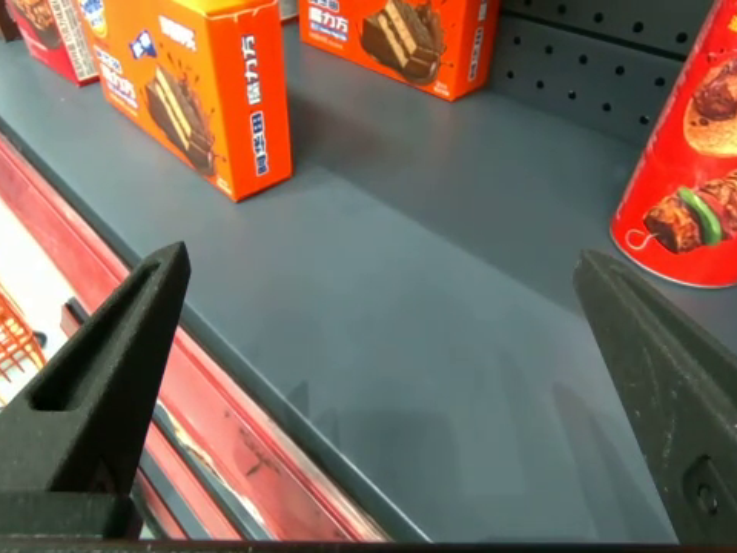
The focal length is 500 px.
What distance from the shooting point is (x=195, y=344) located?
0.692ft

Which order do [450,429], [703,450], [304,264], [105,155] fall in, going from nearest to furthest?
[703,450] < [450,429] < [304,264] < [105,155]

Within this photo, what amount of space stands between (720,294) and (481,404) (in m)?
0.14

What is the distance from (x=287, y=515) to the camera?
0.641ft

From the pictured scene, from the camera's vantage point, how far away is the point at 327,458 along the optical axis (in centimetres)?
18.4

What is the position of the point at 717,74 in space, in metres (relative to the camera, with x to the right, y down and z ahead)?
(0.135, -0.078, 0.195)

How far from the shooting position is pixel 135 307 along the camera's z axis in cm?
9.7

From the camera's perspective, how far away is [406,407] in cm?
20.0

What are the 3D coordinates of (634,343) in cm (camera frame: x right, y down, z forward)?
(5.2, 1.3, 9.8)

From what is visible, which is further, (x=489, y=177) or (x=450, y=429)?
(x=489, y=177)

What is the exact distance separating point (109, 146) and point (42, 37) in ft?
0.52

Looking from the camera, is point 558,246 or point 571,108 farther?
point 571,108

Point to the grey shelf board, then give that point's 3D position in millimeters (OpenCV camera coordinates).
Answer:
[396,292], at (14, 8, 241)

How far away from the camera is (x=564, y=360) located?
0.21m

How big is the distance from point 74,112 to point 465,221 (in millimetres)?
286

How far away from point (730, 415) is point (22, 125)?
413 millimetres

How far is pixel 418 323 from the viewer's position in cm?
22.9

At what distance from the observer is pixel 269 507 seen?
0.664 feet

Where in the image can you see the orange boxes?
(192, 85)
